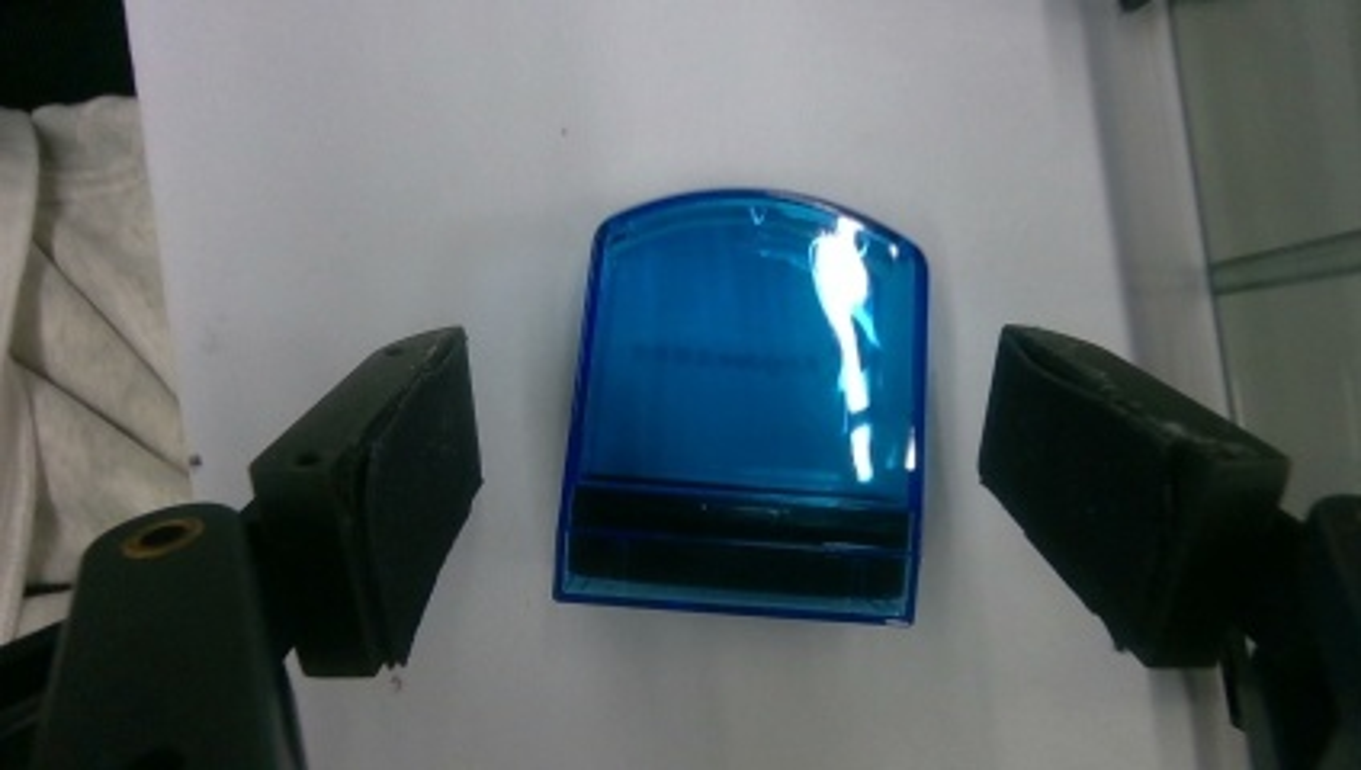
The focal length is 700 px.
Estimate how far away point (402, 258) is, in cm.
11.4
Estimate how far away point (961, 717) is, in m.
0.116
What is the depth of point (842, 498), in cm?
9.8
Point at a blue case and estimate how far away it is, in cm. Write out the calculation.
Position in the image: (749, 447)
Endpoints: (734, 612), (762, 193)
Span in pixels = √((762 − 734)² + (612 − 193)²) = 420 px
Actual span ≈ 5.9 cm
Depth = focal length × actual span ÷ span in pixels = 700 × 5.9 ÷ 420 = 9.8 cm
